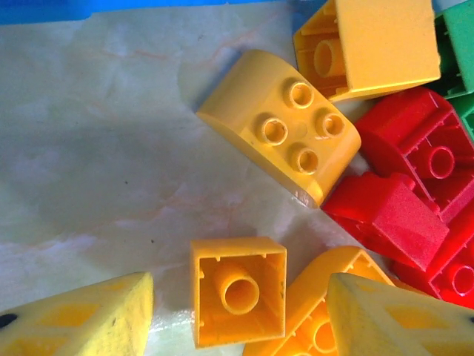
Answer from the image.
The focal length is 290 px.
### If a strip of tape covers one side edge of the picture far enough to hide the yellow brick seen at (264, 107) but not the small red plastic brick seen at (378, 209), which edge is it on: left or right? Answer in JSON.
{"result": "left"}

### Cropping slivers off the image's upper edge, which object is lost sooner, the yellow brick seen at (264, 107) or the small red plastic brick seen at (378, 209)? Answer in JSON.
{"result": "the yellow brick"}

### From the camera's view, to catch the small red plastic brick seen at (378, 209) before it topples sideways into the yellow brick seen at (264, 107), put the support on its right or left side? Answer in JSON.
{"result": "left"}

